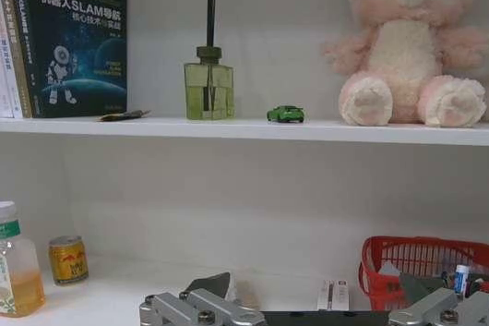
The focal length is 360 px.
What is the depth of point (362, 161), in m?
0.712
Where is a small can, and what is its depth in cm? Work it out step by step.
Pixel: (66, 248)
Edge pixels: (64, 237), (72, 282)
Apparent size = sqrt((72 - 64)^2 + (282 - 237)^2) = 46 px
Physical size ≈ 9.6 cm
Depth = focal length * physical size / apparent size = 360 * 9.6 / 46 = 75.1 cm
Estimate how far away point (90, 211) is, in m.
0.871
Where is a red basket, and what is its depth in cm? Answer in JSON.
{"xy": [419, 256], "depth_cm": 72.1}
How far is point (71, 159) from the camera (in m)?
0.844
